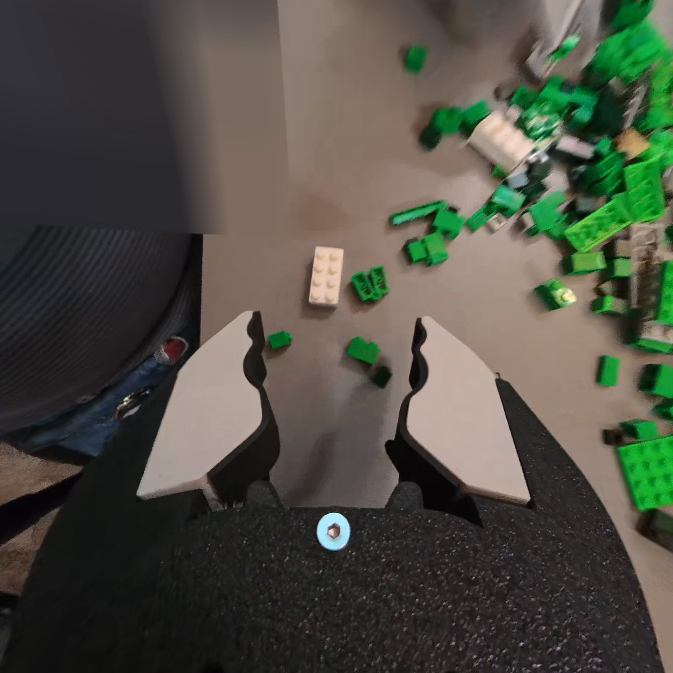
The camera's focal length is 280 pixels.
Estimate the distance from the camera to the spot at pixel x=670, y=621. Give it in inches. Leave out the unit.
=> 5.6
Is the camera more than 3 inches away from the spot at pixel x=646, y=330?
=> yes
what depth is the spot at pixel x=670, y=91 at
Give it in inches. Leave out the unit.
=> 6.2
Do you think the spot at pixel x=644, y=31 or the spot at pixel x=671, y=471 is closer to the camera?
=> spot at pixel x=671, y=471
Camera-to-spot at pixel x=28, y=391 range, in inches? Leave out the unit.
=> 6.9
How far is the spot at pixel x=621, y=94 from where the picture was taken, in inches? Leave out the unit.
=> 6.7
